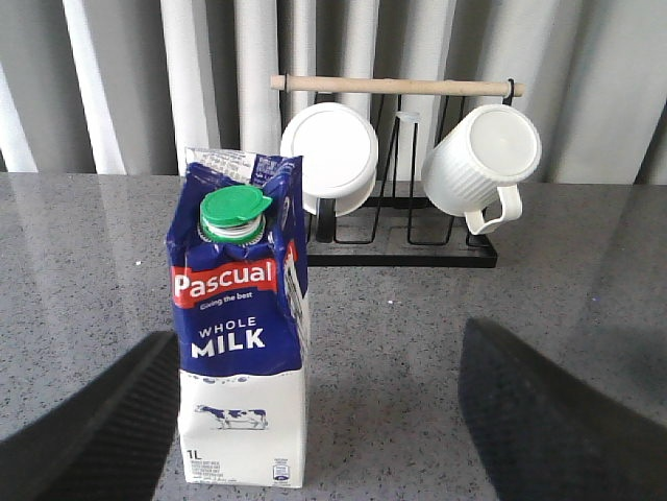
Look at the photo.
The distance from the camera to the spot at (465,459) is 0.349 metres.
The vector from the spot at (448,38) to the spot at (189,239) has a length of 0.472 metres.
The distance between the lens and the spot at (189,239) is 0.236 metres.
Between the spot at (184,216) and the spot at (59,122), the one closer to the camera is the spot at (184,216).
